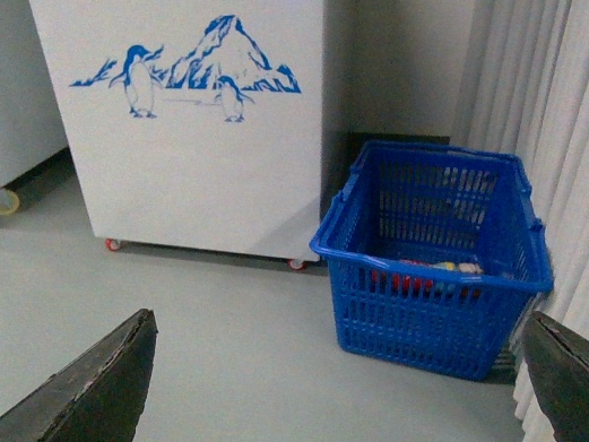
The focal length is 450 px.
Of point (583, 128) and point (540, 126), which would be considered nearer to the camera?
point (583, 128)

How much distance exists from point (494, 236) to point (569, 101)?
0.34 m

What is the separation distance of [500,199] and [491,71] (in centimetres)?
27.9

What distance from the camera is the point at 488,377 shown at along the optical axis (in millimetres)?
769

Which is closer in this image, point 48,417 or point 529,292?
point 48,417

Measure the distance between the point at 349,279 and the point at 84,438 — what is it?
0.64 meters

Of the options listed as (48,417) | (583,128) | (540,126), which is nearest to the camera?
(48,417)

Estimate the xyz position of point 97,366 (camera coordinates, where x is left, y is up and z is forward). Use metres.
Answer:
(0.035, -0.026, 0.079)

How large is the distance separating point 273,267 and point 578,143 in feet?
2.12

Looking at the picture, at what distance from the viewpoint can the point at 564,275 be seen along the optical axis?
0.55 m

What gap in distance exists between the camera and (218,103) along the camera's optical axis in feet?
2.63

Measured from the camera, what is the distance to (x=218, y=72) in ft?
2.52

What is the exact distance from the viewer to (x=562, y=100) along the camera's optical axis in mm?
617

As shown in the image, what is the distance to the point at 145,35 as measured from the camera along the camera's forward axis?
75.8cm

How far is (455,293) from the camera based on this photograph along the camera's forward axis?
0.66m

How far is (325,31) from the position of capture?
2.369 feet

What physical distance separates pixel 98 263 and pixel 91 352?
1030 mm

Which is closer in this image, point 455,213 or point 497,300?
point 497,300

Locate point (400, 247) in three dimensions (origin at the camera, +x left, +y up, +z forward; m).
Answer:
(-0.243, -0.060, 1.028)

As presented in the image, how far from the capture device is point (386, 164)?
96.1 centimetres

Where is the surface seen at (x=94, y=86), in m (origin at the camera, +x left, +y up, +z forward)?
(0.367, 0.247, 0.828)

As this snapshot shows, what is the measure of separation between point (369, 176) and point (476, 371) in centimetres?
41.3

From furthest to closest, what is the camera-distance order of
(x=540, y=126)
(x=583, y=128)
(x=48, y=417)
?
(x=540, y=126) > (x=583, y=128) > (x=48, y=417)
